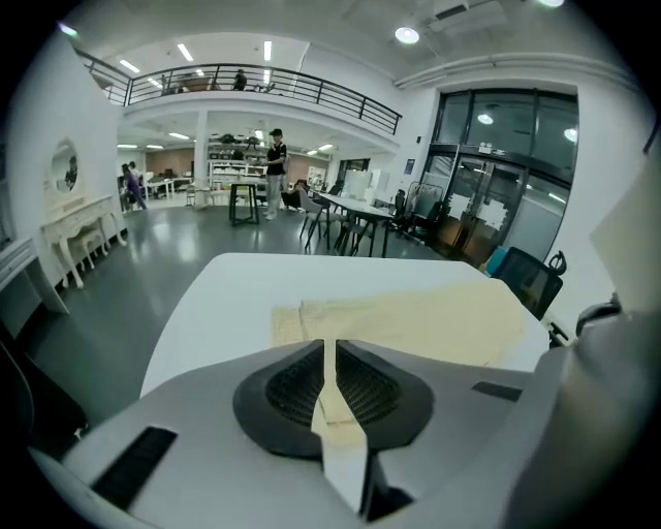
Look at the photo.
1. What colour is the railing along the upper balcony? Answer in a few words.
Black
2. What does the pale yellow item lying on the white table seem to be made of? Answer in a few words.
Fabric
3. whether the spot at 377,174 is farther from the viewer than the pants located at 412,319
Reply YES or NO.
YES
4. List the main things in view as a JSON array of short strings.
["gripper jaws", "white table", "pale yellow cloth", "people", "stools", "office chair", "oval mirror", "white console table", "glass doors", "balcony railing", "ceiling lights"]
5. Distance between the spot at 216,305 and the spot at 278,133 please
[metres] Digits only.
3.26
